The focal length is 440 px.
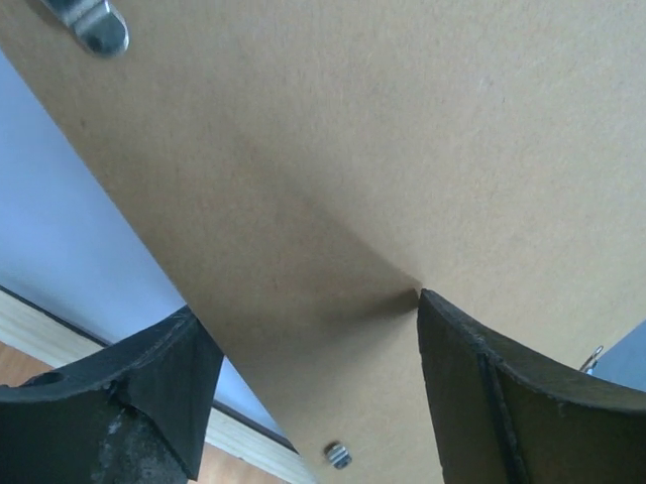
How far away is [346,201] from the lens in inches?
4.57

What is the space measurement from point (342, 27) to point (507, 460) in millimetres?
92

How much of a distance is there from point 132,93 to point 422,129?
72mm

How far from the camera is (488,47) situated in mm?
117

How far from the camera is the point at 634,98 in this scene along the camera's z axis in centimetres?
16.4

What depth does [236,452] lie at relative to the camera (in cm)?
22.0

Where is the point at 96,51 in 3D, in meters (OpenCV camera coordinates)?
(-0.041, -0.035, 0.079)

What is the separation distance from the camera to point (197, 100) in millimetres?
88

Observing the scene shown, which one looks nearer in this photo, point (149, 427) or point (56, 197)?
point (149, 427)

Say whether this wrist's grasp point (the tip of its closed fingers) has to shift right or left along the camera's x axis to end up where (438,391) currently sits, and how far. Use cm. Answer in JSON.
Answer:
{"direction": "right", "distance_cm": 3.3}

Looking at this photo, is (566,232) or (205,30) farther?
(566,232)

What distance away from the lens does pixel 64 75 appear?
0.08 m

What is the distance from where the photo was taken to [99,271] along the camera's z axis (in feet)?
0.59

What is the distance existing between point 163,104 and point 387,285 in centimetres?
8.5

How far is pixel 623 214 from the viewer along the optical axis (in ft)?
0.67

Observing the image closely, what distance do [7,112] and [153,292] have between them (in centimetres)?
8.8

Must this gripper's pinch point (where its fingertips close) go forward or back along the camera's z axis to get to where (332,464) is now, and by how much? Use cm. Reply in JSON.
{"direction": "forward", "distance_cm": 2.5}

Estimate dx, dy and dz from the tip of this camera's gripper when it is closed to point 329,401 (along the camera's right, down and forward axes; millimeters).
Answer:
(3, 37, 3)

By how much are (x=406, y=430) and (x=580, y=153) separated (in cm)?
13.2

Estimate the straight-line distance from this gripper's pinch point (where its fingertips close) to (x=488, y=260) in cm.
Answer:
6.4

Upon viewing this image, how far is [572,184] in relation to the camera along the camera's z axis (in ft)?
0.55

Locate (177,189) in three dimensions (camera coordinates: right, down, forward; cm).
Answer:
(-3.1, -1.1, 9.4)

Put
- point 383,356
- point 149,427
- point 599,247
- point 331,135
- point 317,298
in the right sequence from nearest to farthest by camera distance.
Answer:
point 149,427 → point 331,135 → point 317,298 → point 383,356 → point 599,247

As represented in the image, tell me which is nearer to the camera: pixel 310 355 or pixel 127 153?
pixel 127 153

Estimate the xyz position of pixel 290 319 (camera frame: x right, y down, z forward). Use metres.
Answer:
(-0.009, 0.022, 0.125)

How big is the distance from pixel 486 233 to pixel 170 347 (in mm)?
111

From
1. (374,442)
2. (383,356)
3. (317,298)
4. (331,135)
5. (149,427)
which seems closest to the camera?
(149,427)
